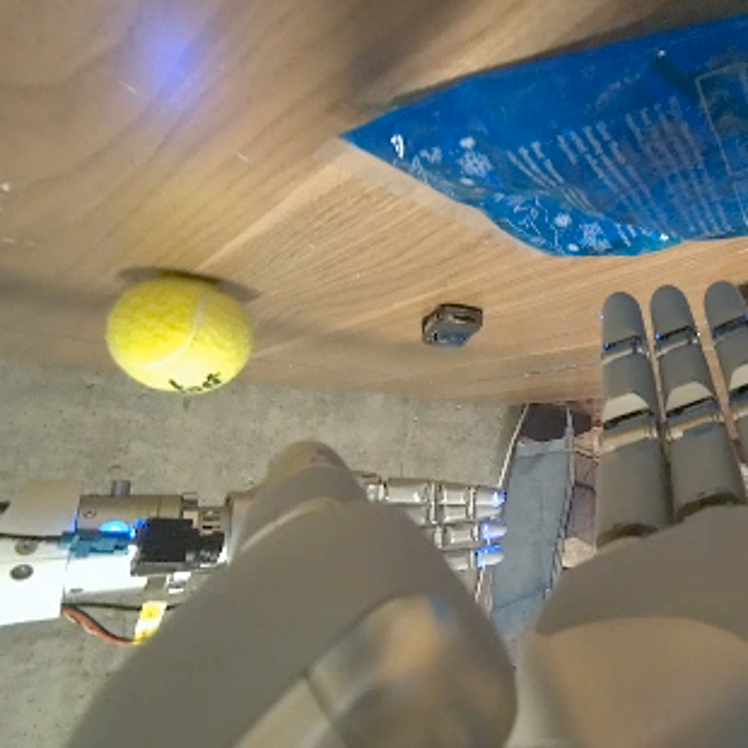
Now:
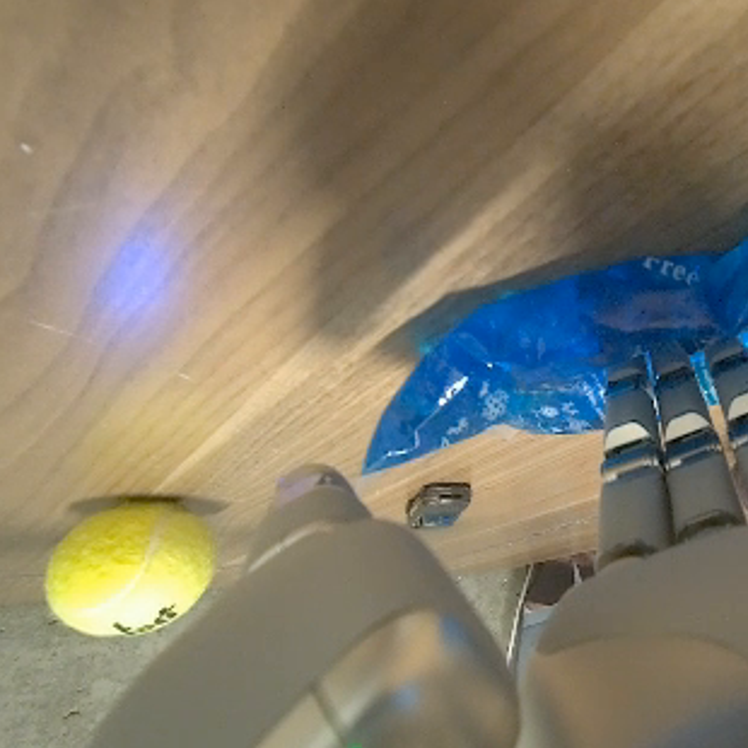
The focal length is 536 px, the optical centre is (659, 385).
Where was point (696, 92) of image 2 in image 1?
out of view
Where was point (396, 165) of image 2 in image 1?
out of view
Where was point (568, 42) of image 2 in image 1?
out of view
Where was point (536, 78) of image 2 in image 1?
out of view
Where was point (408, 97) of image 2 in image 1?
out of view
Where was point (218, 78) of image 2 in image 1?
out of view
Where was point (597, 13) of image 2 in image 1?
out of view
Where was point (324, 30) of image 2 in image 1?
out of view
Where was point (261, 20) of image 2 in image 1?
out of view
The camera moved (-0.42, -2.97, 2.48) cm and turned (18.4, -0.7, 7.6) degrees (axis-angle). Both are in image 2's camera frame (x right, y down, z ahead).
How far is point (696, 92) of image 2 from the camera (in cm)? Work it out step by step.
Same point in image 1: out of view, so can't triangulate
Estimated depth ≈ 10.0 cm
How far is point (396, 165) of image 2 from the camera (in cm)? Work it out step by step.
Same point in image 1: out of view, so can't triangulate
Estimated depth ≈ 10.8 cm
